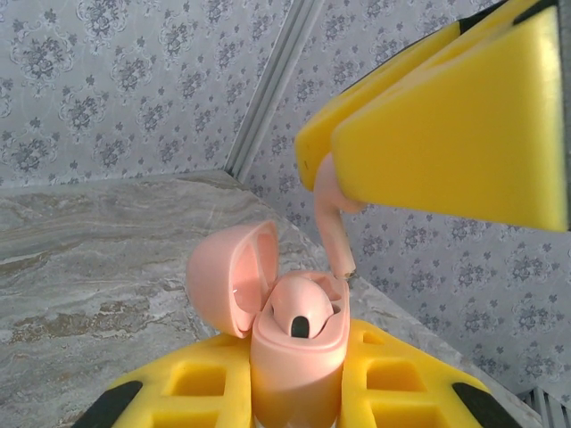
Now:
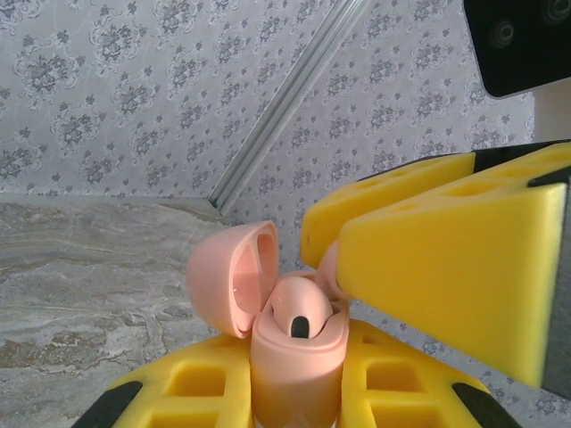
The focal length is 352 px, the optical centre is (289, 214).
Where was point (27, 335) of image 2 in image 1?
[76, 307]
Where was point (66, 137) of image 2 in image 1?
[75, 122]
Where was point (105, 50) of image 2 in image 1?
[94, 25]
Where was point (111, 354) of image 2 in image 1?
[156, 317]
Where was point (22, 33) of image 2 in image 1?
[11, 18]
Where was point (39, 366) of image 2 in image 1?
[93, 332]
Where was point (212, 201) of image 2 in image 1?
[228, 170]
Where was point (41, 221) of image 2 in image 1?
[68, 206]
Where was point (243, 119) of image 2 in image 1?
[244, 81]
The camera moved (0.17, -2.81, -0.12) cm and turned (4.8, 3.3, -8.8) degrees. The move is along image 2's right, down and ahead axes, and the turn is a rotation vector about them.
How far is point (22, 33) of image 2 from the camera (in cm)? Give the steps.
Match in image 1: (11, 18)
Lens distortion: small
Corrected for the turn = (11, 18) rotated by (-4.8, -3.3, 8.8) degrees = (23, 6)
Disparity in y = 6 - 33 = -27 px
Pixels from centre = 6 - 214 = -208 px
Depth = (focal length * move down - pixels from centre * move ahead) / disparity = (352 * (-2.81) - (-208) * (-0.12)) / (-27) = (-989.12 - 24.96) / (-27) = -1014.08 / (-27) = 37.6 cm
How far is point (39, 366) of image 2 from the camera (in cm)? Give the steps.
Match in image 1: (93, 332)
Lens distortion: small
Corrected for the turn = (93, 332) rotated by (-4.8, -3.3, 8.8) degrees = (40, 335)
Disparity in y = 335 - 366 = -31 px
Pixels from centre = 335 - 214 = 121 px
Depth = (focal length * move down - pixels from centre * move ahead) / disparity = (352 * (-2.81) - 121 * (-0.12)) / (-31) = (-989.12 - (-14.52)) / (-31) = -974.6 / (-31) = 31.4 cm
